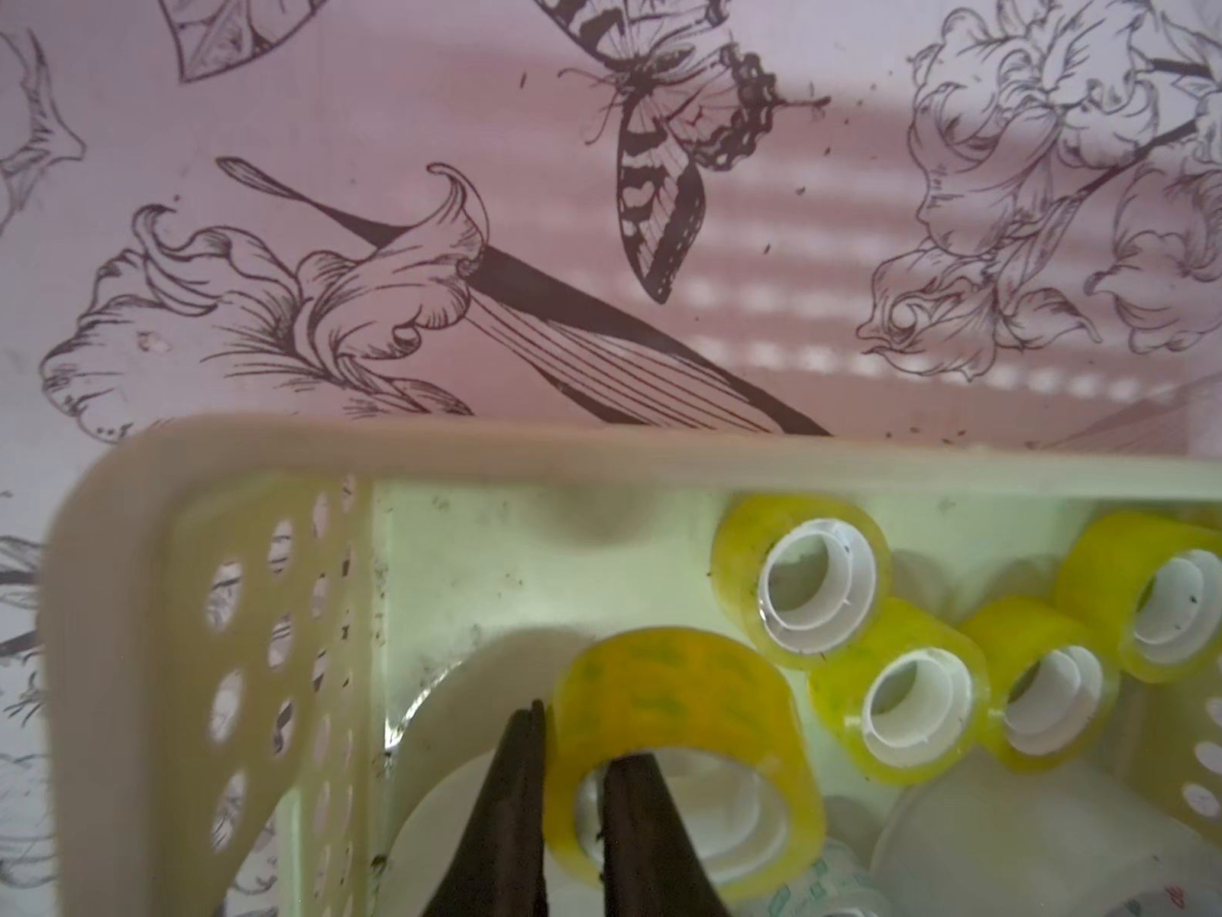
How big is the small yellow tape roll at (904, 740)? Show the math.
Real span: about 4.7 cm
Opposite edges: (847, 751), (966, 636)
Span in the image = sqrt((966 - 847)^2 + (751 - 636)^2) = 165 px
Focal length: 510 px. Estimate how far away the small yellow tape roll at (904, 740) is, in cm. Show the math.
Distance = focal length * real span / span in the image = 510 * 4.7 / 165 = 14.5 cm
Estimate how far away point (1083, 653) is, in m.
0.161
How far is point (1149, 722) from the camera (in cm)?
17.1
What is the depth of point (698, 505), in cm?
14.7
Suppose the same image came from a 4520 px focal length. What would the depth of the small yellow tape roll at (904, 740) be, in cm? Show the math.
Distance = focal length * real span / span in the image = 4520 * 4.7 / 165 = 128.8 cm
